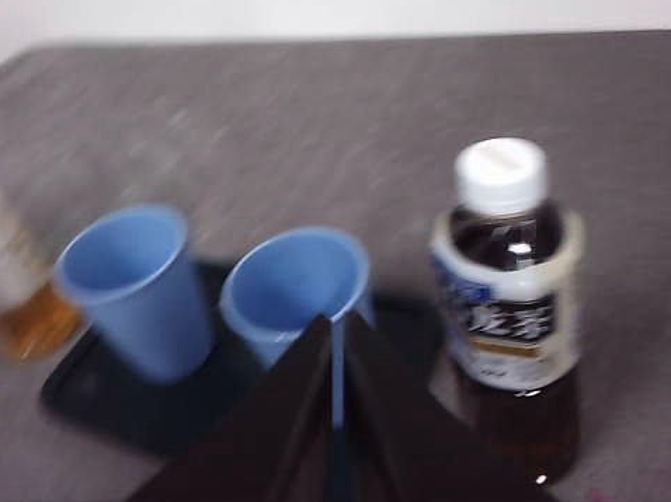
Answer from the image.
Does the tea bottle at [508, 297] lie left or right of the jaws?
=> right
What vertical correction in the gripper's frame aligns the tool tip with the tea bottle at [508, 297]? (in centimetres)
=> down by 5.6 cm
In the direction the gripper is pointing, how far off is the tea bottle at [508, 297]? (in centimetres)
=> 10.5 cm
